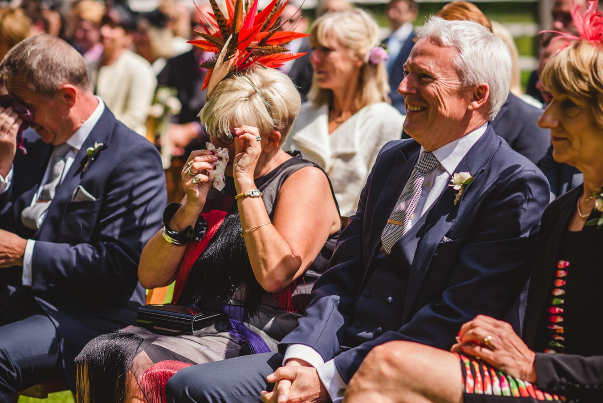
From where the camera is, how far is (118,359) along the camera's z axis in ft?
8.55

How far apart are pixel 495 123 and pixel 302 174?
133cm

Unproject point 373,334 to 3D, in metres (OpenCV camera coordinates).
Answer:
(0.26, 0.48, 2.44)

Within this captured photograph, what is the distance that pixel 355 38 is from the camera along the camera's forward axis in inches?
182

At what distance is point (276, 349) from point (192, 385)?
1.51 ft

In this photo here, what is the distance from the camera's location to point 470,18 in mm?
4018

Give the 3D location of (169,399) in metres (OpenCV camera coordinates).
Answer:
(-0.48, 0.72, 2.45)

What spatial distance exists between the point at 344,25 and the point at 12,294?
8.85 ft

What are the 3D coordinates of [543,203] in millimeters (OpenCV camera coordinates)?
(850, 7, 2377)

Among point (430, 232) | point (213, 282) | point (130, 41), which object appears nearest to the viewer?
point (430, 232)

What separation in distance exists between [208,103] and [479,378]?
66.6 inches

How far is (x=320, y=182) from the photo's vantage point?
2.94 metres

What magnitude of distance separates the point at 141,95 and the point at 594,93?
5.41 m

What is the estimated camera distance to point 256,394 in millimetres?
2448

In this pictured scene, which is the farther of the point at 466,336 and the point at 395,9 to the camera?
the point at 395,9

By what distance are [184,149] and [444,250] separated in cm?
428

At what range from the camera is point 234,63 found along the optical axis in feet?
9.80

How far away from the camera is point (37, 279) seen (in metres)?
3.20

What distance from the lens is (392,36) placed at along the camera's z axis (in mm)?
8686

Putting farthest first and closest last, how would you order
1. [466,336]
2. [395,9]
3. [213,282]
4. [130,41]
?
[395,9] → [130,41] → [213,282] → [466,336]

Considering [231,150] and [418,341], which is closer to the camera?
[418,341]

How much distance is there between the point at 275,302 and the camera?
2.83 meters

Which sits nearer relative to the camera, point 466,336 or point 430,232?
point 466,336
